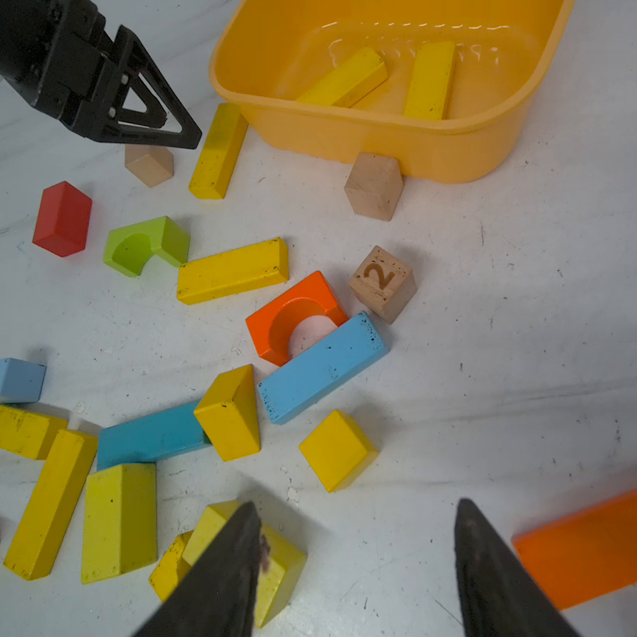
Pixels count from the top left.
Could you tell me the width of the yellow cube at x=337, y=449?
33 millimeters
what is distance between the yellow bar block at x=118, y=549 and the yellow cube at x=337, y=449
148 millimeters
